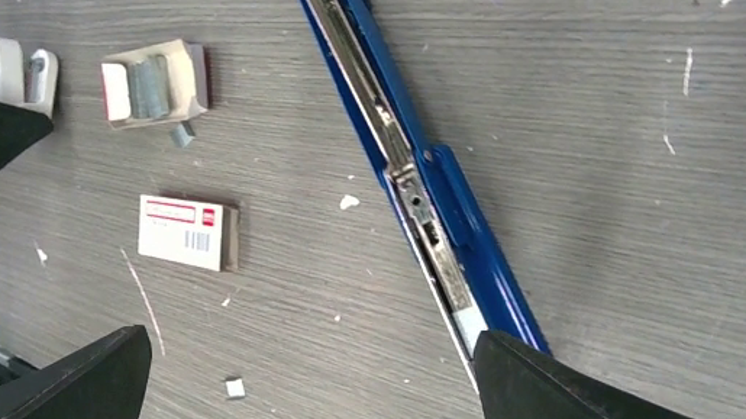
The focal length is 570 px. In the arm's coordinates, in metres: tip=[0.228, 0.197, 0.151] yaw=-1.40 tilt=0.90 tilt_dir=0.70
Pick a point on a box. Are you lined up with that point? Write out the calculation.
Box: pixel (183, 231)
Where the gripper would land, going straight down: (453, 286)
Error right in the image ≈ -0.169 m
Error up in the image ≈ 0.018 m
Image right, in the arm's axes = (cos(yaw), sin(yaw)) = (cos(-1.40), sin(-1.40)) = (0.170, -0.985)
Image up, in the arm's axes = (-sin(yaw), cos(yaw)) = (0.985, 0.170)
Move = error right × image right + error up × image up = -0.169 × (0.170, -0.985) + 0.018 × (0.985, 0.170) = (-0.011, 0.170) m
Target = tip + move = (0.228, 0.197) + (-0.011, 0.170) = (0.217, 0.367) m
Distance to move = √((-0.011)² + 0.170²) = 0.170 m
Lined up (within 0.02 m)? 0.170 ≥ 0.02, so no
